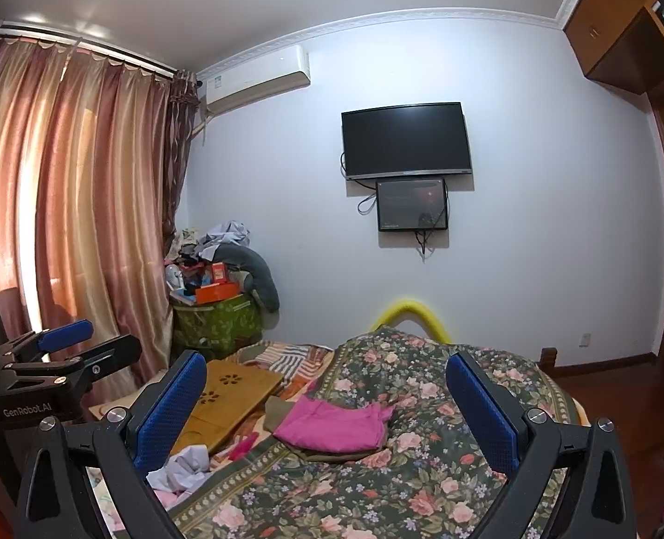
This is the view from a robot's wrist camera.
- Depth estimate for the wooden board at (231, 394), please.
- The wooden board at (231, 394) sits about 82 cm away.
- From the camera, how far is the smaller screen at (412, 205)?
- Close to 152 cm.
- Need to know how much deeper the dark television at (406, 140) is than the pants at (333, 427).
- Roughly 89 cm.
